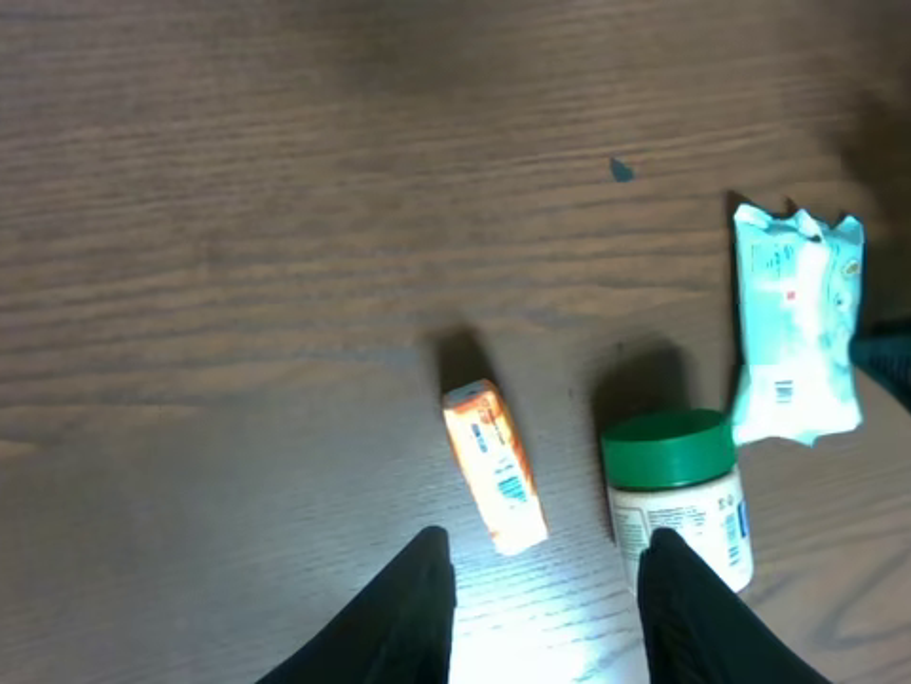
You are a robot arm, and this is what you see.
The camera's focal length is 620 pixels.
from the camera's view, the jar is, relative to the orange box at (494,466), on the right.
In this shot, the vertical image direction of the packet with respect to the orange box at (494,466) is up.
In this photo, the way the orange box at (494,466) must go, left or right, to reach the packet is right.
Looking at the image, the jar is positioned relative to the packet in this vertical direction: down.
